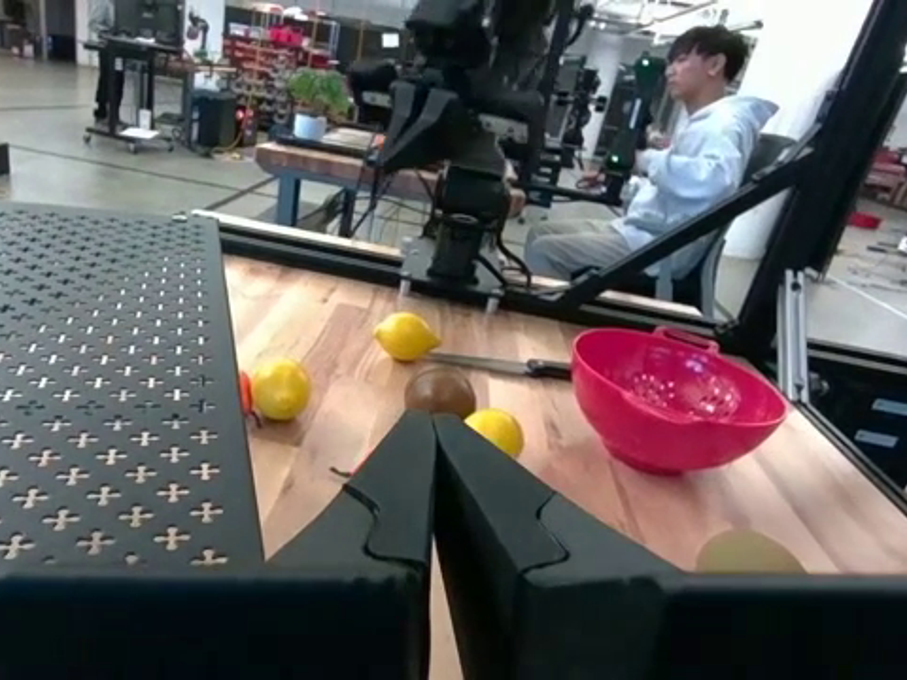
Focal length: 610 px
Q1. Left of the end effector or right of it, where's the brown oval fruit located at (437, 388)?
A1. Right.

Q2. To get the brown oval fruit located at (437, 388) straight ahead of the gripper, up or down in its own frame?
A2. Down.

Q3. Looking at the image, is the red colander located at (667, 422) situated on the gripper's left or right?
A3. Right.

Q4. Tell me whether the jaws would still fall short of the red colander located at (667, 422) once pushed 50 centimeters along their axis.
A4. No.

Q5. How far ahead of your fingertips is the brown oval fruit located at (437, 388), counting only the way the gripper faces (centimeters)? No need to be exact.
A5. 31 centimeters.

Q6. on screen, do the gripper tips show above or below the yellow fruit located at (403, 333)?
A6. Below.

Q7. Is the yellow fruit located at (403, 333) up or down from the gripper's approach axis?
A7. Down.

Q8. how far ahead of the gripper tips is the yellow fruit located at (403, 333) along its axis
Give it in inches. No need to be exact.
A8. 17 inches.

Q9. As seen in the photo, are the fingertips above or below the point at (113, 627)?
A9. Above.

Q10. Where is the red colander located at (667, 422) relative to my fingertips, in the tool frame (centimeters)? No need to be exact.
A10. Right: 18 centimeters, then down: 13 centimeters, then forward: 26 centimeters.

